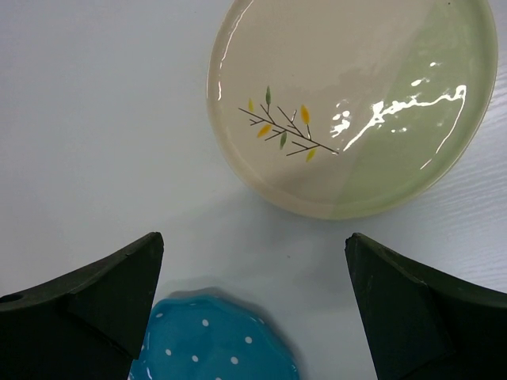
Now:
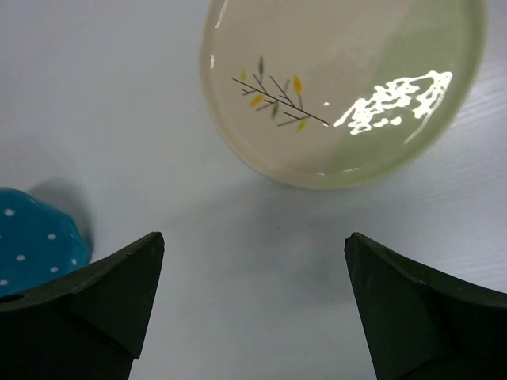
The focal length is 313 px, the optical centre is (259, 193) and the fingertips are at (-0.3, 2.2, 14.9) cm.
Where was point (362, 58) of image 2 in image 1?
[372, 81]
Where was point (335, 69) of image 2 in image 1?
[344, 93]
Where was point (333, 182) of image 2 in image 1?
[344, 212]
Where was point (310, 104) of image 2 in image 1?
[319, 133]
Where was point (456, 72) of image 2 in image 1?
[468, 96]
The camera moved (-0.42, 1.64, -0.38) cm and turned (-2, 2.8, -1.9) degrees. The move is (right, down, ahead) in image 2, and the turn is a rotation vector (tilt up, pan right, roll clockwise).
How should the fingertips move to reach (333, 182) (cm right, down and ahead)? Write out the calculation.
Same point in image 1: (344, 212)
Lens distortion: small
Corrected for the turn = (344, 212) rotated by (2, -2.8, 1.9) degrees = (327, 203)
Shift in y = 203 - 182 = 21 px
Pixels from centre = 203 - 193 = 10 px
Depth = (focal length * move down - pixels from centre * move ahead) / shift = (313 * 1.64 - 10 * (-0.38)) / 21 = (513.32 - (-3.8)) / 21 = 517.12 / 21 = 24.6 cm
Right of the camera = (x - centre x) * depth / focal length = (333 - 259) * 24.6 / 313 = 5.8 cm
Down from the camera = (y - centre y) * depth / focal length = (182 - 193) * 24.6 / 313 = -0.9 cm
From the fingertips = (right, down, depth) - fingertips = (5.8, -0.9, 24.6) - (-0.3, 2.2, 14.9) = (6.1, -3.1, 9.7) cm
Would closing now pinch that exact spot? no
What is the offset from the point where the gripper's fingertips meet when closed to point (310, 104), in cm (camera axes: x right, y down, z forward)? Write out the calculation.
Same point in image 1: (319, 133)
Lens distortion: small
Corrected for the turn = (319, 133) rotated by (2, -2.8, 1.9) degrees = (306, 124)
Shift in y = 124 - 104 = 20 px
Pixels from centre = 124 - 193 = -69 px
Depth = (focal length * move down - pixels from centre * move ahead) / shift = (313 * 1.64 - (-69) * (-0.38)) / 20 = (513.32 - 26.22) / 20 = 487.1 / 20 = 24.4 cm
Right of the camera = (x - centre x) * depth / focal length = (310 - 259) * 24.4 / 313 = 4.0 cm
Down from the camera = (y - centre y) * depth / focal length = (104 - 193) * 24.4 / 313 = -6.9 cm
From the fingertips = (right, down, depth) - fingertips = (4.0, -6.9, 24.4) - (-0.3, 2.2, 14.9) = (4.3, -9.1, 9.5) cm
Would closing now pinch that exact spot? no
